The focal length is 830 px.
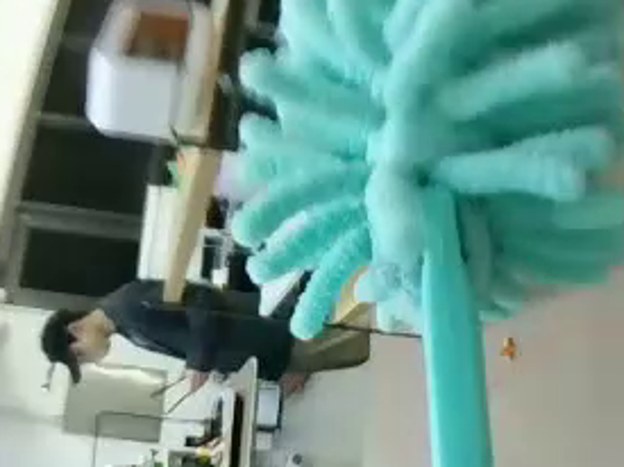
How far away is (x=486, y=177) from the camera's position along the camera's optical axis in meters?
0.139

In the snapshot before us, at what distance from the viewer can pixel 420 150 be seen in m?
0.142

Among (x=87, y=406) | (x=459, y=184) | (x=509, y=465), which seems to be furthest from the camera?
(x=87, y=406)

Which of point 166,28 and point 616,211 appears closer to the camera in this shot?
point 616,211

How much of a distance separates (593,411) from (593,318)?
77 mm

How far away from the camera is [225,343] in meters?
2.651

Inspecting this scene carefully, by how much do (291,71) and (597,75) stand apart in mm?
61

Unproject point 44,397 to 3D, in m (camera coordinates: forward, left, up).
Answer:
(5.905, 2.024, -1.185)

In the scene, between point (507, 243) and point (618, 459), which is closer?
point (507, 243)

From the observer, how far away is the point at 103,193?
20.477 ft

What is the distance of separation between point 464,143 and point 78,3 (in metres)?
6.500

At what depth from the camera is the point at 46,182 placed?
20.197ft

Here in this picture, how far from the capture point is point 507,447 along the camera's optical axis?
749 millimetres

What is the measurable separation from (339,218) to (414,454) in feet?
2.874

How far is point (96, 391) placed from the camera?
6.029 metres

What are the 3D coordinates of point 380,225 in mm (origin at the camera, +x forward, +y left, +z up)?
(141, -11, 2)

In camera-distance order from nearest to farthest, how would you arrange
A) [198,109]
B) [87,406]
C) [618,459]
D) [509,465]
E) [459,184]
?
1. [459,184]
2. [198,109]
3. [618,459]
4. [509,465]
5. [87,406]

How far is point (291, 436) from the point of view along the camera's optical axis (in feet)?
12.852

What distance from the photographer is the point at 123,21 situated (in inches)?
20.59

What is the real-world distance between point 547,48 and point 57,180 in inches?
250.81

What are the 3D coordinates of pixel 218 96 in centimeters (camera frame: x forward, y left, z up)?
(46.4, 5.3, 7.9)

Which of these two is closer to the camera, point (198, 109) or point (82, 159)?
point (198, 109)

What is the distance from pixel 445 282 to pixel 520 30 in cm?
5.1
